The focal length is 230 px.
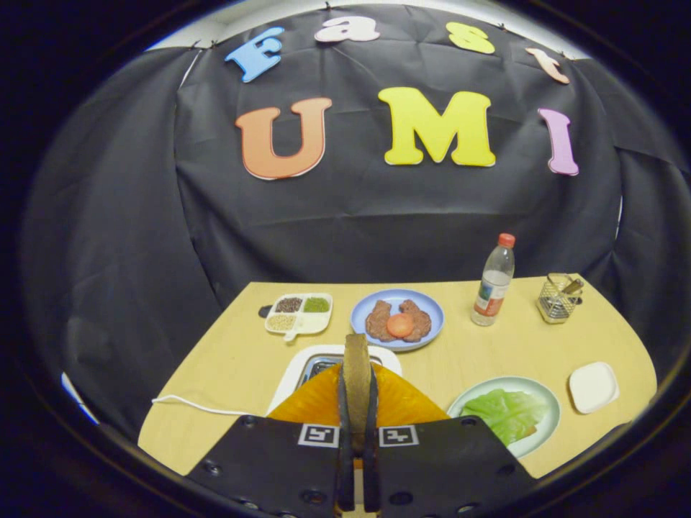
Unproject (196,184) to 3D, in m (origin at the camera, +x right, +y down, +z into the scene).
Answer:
(-0.519, -0.296, 0.638)

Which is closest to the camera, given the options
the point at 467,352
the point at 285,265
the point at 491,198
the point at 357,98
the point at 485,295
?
the point at 467,352

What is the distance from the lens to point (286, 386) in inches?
7.60

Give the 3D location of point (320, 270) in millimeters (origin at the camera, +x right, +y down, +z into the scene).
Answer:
(-86, 46, 796)

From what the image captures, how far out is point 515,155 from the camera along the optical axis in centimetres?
53.5

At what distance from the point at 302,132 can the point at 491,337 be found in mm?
824

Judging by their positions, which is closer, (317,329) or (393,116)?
(317,329)

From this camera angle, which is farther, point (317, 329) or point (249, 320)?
point (249, 320)

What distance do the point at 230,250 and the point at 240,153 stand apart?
0.394 m

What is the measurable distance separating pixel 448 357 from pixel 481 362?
0.071 m

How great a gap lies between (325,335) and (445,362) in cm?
26.3

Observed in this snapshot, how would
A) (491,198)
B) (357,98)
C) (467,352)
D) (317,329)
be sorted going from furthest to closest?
(491,198)
(357,98)
(317,329)
(467,352)

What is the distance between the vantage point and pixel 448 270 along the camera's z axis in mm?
747

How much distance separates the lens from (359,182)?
0.674m

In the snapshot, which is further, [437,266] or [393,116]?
[437,266]

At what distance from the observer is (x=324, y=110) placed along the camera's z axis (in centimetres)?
58.0

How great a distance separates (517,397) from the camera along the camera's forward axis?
221 millimetres

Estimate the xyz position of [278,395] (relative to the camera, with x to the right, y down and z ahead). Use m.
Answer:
(-0.068, 0.151, 0.182)

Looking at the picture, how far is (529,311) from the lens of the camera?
0.445 metres

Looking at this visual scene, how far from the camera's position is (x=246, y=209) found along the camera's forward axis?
2.343ft

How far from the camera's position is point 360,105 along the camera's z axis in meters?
0.562

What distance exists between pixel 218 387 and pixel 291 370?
10.51 inches

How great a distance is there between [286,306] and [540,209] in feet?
3.016
